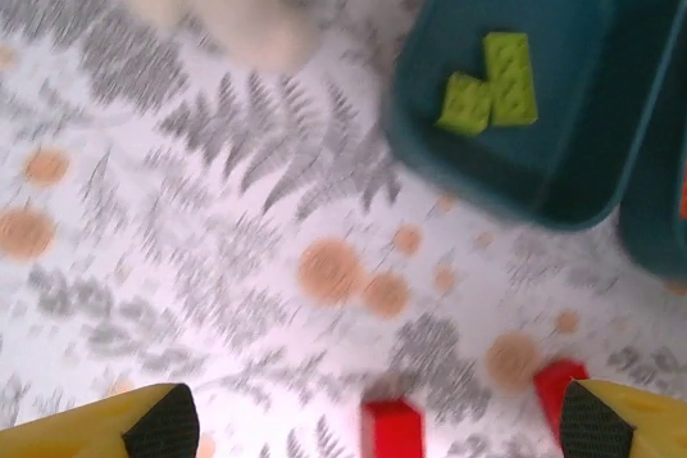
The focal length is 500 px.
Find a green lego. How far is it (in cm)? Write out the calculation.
Location: (505, 49)
Edges: (505, 33), (515, 124)
Apparent span = √((515 - 505)² + (124 - 33)²) = 92 px
True span ≈ 6.7 cm
Distance = focal length · true span / apparent span = 500 · 6.7 / 92 = 36.4 cm
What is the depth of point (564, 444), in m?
0.092
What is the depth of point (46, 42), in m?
0.287
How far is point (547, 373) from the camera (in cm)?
34.6
